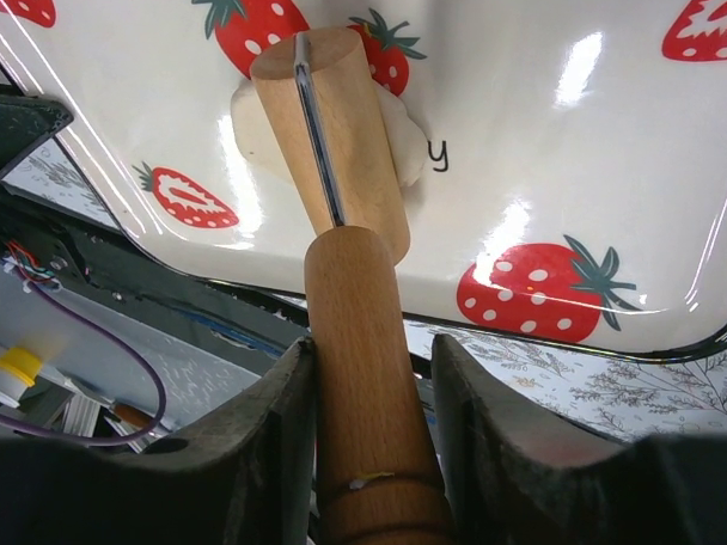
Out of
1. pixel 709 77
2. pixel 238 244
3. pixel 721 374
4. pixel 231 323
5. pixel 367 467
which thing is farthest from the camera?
pixel 231 323

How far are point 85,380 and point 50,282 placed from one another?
33.6 cm

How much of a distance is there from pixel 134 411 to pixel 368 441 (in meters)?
0.792

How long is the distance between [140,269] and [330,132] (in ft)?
0.980

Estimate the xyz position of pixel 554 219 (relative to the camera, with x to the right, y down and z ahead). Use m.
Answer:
(0.081, -0.023, 0.216)

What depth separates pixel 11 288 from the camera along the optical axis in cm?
60.0

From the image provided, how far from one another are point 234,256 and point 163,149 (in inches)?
3.17

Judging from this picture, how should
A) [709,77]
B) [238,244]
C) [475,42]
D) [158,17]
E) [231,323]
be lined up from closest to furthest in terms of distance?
[709,77]
[475,42]
[158,17]
[238,244]
[231,323]

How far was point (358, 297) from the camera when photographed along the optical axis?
14.2cm

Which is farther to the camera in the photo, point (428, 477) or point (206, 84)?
point (206, 84)

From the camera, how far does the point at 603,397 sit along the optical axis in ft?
0.997

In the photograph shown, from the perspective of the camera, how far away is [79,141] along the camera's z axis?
314 mm

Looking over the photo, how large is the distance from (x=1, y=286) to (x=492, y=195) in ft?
1.997

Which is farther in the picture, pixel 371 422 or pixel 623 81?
pixel 623 81

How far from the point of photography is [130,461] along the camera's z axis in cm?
4.3

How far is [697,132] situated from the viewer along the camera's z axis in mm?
165

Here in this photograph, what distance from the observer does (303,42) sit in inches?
6.97

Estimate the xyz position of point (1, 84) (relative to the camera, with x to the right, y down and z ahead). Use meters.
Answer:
(-0.210, -0.109, 0.307)

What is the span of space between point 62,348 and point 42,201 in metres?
0.373

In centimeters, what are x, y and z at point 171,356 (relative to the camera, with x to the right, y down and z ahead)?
(-20.1, 8.9, 55.1)

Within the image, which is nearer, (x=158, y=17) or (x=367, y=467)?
(x=367, y=467)

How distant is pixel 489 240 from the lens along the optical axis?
241mm

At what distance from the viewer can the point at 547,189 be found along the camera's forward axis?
207mm
